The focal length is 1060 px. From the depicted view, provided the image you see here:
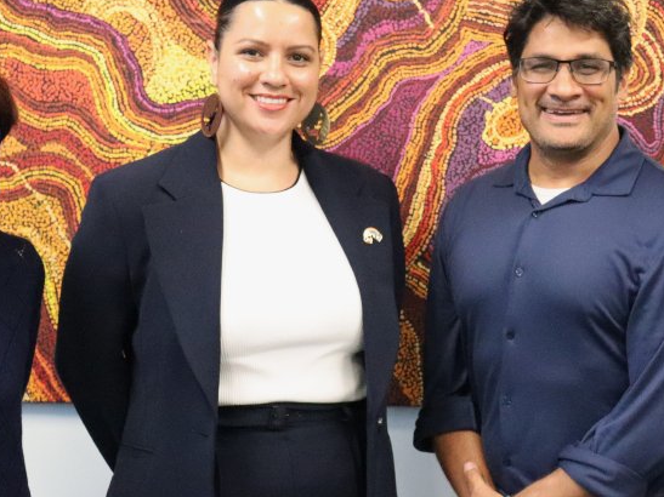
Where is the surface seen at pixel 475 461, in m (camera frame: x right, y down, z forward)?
(0.26, 0.39, 1.94)

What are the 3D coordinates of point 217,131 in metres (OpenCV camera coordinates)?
(-0.21, -0.22, 1.98)

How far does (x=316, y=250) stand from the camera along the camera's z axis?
1898 mm

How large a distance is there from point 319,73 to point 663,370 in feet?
2.97

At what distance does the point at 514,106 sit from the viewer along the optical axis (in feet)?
7.47

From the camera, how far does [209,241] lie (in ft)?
6.06

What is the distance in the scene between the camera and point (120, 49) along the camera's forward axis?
237 cm

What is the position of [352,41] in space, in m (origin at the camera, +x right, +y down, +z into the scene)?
(0.05, -0.45, 2.30)

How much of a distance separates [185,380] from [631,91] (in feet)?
3.65

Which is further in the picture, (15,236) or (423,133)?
(423,133)

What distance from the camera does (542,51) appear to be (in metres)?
1.88

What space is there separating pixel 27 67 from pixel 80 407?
827mm

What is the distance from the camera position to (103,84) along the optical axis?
2375 mm

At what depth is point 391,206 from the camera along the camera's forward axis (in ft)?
6.81

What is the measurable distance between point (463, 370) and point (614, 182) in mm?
456

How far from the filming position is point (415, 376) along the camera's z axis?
7.65 feet

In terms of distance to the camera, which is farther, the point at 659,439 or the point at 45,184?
the point at 45,184

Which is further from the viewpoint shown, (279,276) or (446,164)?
(446,164)

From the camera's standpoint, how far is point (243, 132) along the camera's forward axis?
1.96 m

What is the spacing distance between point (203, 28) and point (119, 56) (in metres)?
0.20

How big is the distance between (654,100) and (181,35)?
1.04 meters
